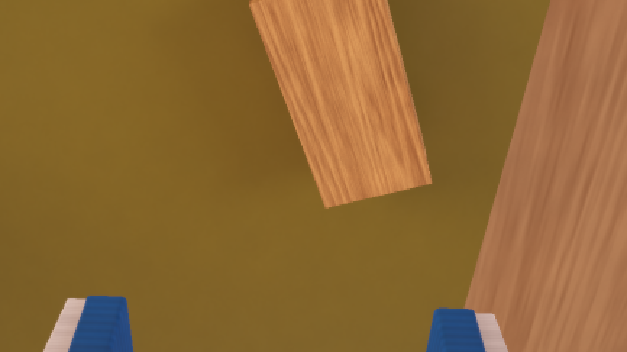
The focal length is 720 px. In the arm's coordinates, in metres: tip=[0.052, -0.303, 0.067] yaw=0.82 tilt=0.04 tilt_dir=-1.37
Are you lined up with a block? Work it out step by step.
Block: at (341, 71)
Spot straight below the gripper: (296, 66)
Error right in the picture ≈ 0.015 m
Error up in the picture ≈ 0.000 m
Picture right, in the arm's axes = (cos(yaw), sin(yaw)) = (cos(0.82), sin(0.82)) = (0.682, 0.731)
Picture up, in the arm's axes = (-sin(yaw), cos(yaw)) = (-0.731, 0.682)
Move = error right * picture right + error up * picture up = 0.015 * (0.682, 0.731) + 0.000 * (-0.731, 0.682) = (0.010, 0.011) m
Target = tip + move = (0.052, -0.303) + (0.010, 0.011) = (0.062, -0.292) m
Distance to move = sqrt(0.010^2 + 0.011^2) = 0.015 m
Lined up (within 0.02 m)? 0.015 < 0.02, so yes
